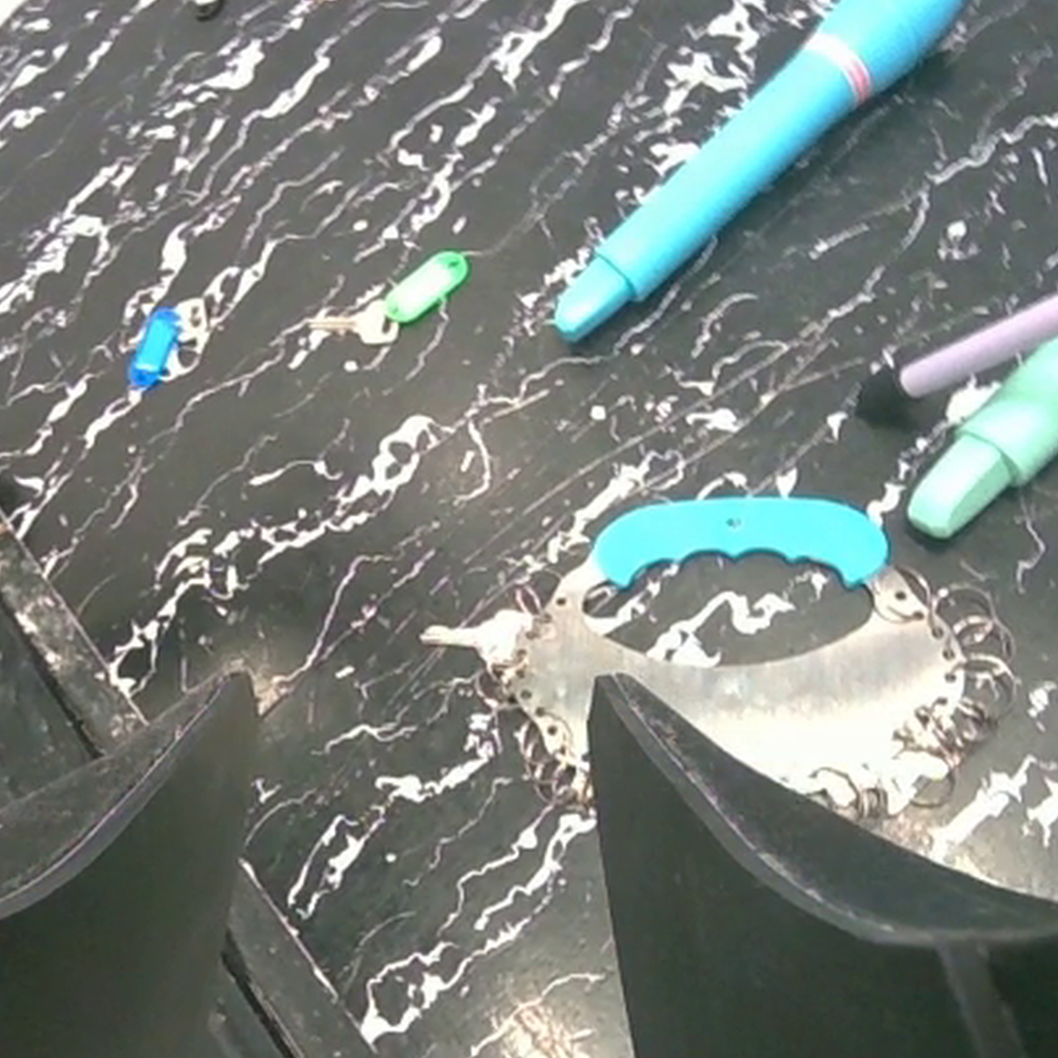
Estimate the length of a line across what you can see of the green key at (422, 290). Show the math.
True size ≈ 4.9 cm
Endpoints: (391, 315), (466, 257)
Size in the image = √((466 - 391)² + (315 - 257)²) = 95 px
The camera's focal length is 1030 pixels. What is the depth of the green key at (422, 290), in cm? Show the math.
Depth = focal length · true size / size in the image = 1030 · 4.9 / 95 = 53.1 cm
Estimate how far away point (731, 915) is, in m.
0.082
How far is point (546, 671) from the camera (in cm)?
43.7
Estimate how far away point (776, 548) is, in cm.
41.9
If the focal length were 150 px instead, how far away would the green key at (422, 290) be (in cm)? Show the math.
Depth = focal length · true size / size in the image = 150 · 4.9 / 95 = 7.7 cm
